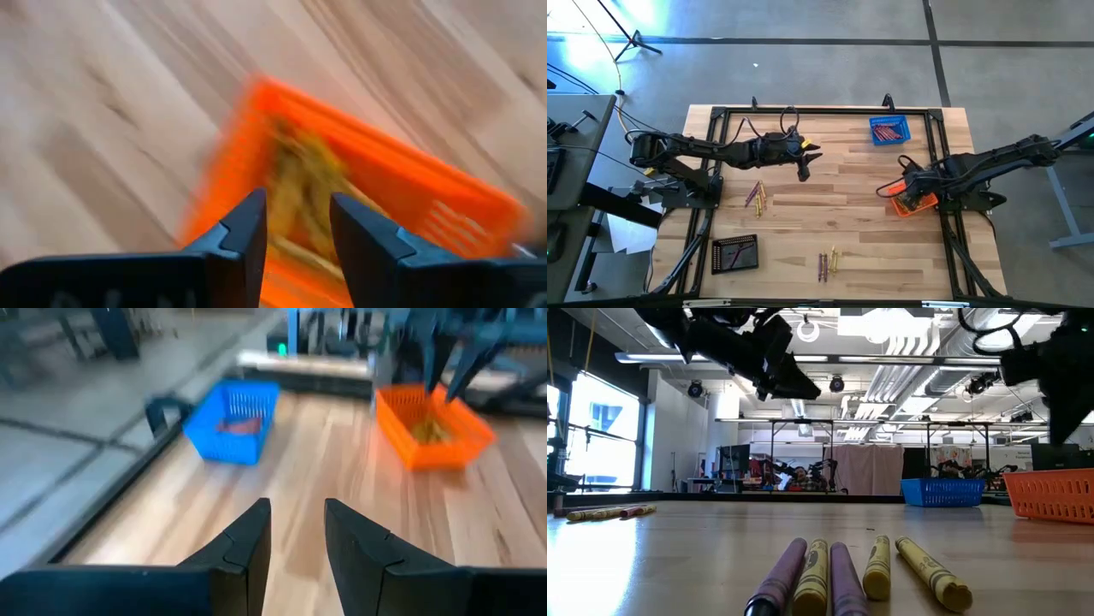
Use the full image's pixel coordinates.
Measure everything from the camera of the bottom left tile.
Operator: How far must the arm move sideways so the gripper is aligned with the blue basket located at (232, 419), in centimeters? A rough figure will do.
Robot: 9cm left, approximately.
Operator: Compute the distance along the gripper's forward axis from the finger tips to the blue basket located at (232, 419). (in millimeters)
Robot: 406mm more.
